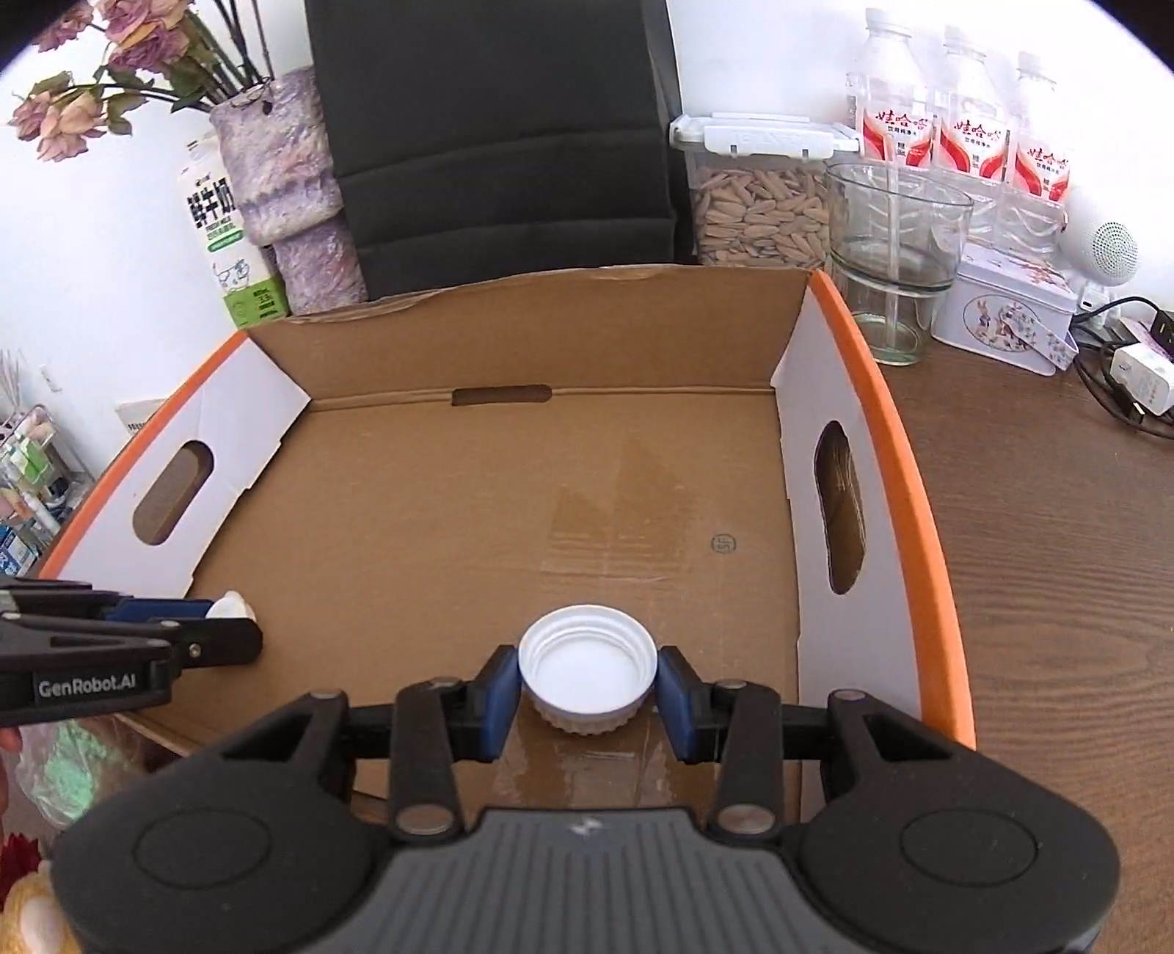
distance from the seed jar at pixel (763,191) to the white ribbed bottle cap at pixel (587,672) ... 30 cm
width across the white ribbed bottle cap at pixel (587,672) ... 4 cm
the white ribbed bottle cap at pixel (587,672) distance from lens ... 14 cm
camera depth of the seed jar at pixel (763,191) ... 28 cm
